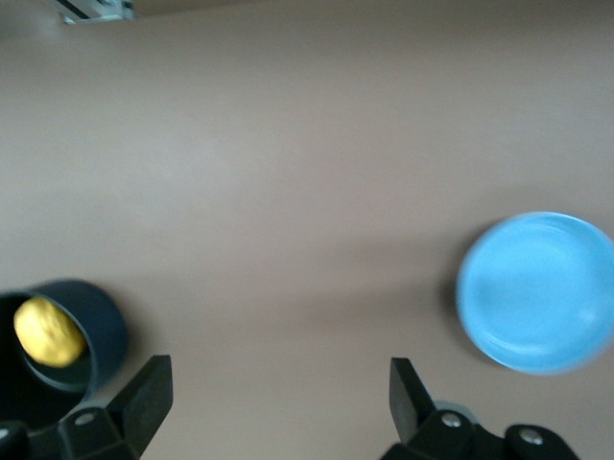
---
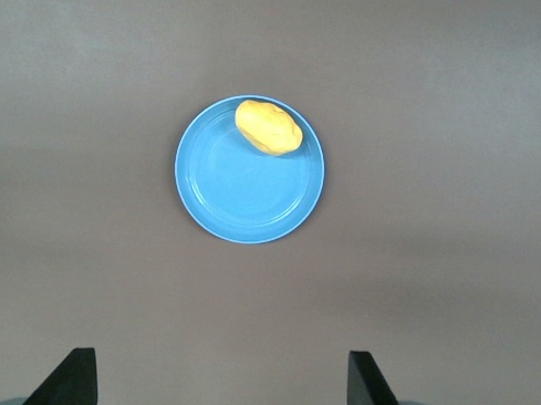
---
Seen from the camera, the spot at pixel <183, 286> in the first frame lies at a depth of 19.2 in.
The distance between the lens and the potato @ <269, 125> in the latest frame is 21.1 in.
